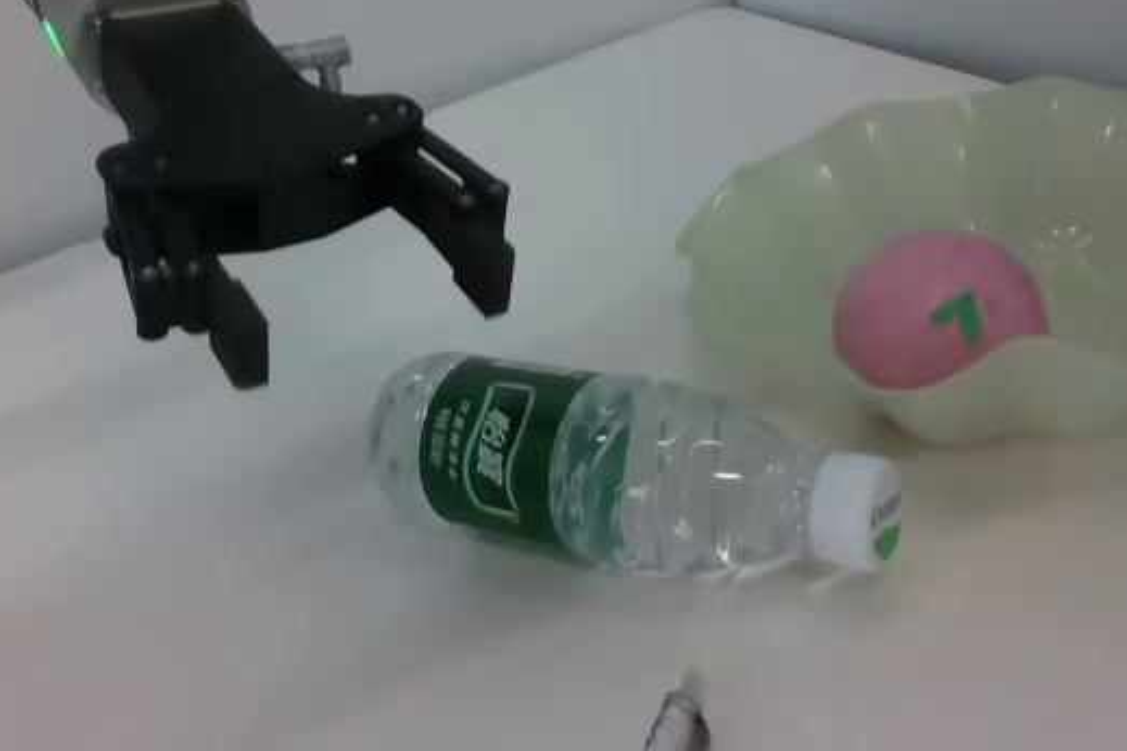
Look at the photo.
Suppose the bottle @ x=619, y=469 stays put and the white cap @ x=854, y=502 is blown away from it. Would the white cap @ x=854, y=502 drift to the right in the photo?
yes

Answer false or true: the bottle @ x=619, y=469 is to the right of the white cap @ x=854, y=502.
false

Tapping the pale green plate @ x=1043, y=166 on its left edge sends it which way, toward the centre or away from the centre of the image?
away from the centre

Sliding the camera sideways to centre the pale green plate @ x=1043, y=166, which way should it move, left or right?
right

If the bottle @ x=619, y=469 were tagged 'large' and the white cap @ x=854, y=502 tagged 'small', would the tags be wrong?
no

